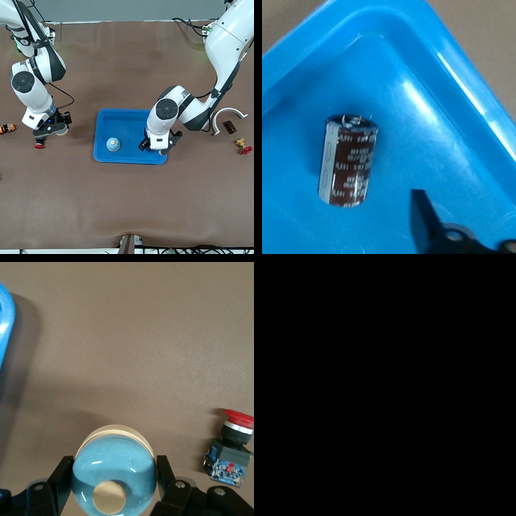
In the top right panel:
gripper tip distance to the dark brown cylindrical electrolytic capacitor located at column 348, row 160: 0.030m
